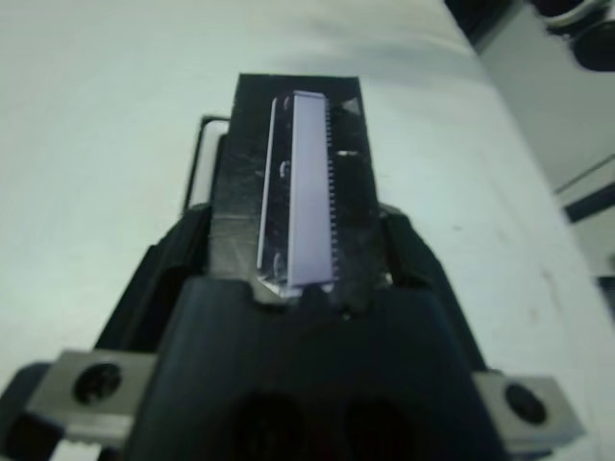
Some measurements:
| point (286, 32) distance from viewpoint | 0.26 meters |
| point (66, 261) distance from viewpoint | 0.12 meters |
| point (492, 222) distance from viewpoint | 0.20 meters |
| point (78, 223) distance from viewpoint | 0.13 meters |
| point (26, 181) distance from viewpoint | 0.14 meters |
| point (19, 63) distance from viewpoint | 0.17 meters |
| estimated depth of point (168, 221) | 0.14 meters |
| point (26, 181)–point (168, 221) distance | 0.07 meters |
